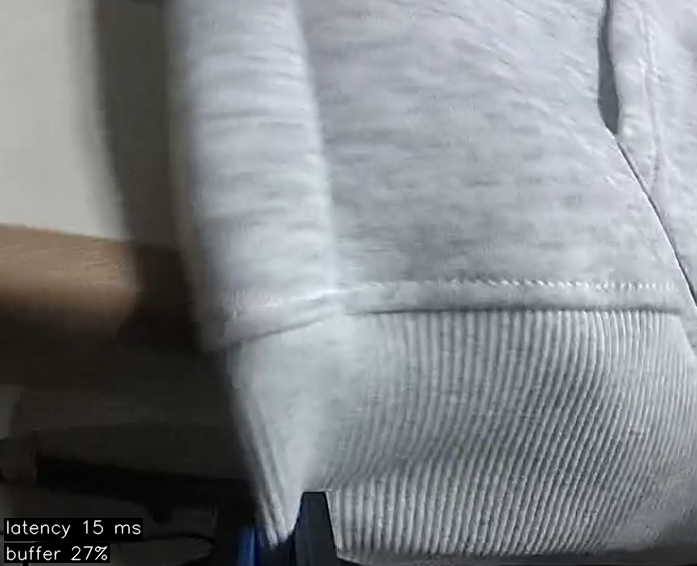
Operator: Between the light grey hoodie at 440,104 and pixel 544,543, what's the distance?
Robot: 3.3 inches.
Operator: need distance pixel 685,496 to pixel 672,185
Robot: 2.9 inches.
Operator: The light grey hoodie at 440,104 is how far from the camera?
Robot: 4.5 inches.
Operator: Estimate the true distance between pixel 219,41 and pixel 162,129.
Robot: 0.7 inches.
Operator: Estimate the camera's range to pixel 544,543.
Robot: 4.6 inches.
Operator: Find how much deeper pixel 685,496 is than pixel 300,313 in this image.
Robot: 1.3 inches.
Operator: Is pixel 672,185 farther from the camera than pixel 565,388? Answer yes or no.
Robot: Yes.
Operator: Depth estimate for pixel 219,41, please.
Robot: 3.9 inches.
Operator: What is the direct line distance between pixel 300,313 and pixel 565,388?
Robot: 1.9 inches.
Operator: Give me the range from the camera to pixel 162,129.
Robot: 4.1 inches.
